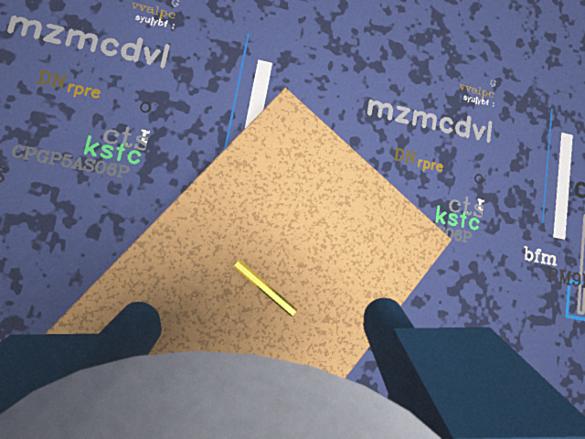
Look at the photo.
Out of the spot at pixel (221, 341) and the spot at pixel (530, 195), which is closer in?
the spot at pixel (221, 341)
I want to know how far the box near (284, 235) is from the camera. Round it. Say it as you would aloud.
seventeen centimetres
The spot at pixel (337, 176): more than 30 centimetres from the lens or not?
no
The spot at pixel (372, 50) vs the spot at pixel (175, 295), which is nearer the lens?
the spot at pixel (175, 295)
depth of the spot at pixel (173, 18)
Round it. Say it as you would aloud.
nineteen centimetres
Find the depth of the spot at pixel (225, 162). Round it. Say it as you would aloud.
seventeen centimetres
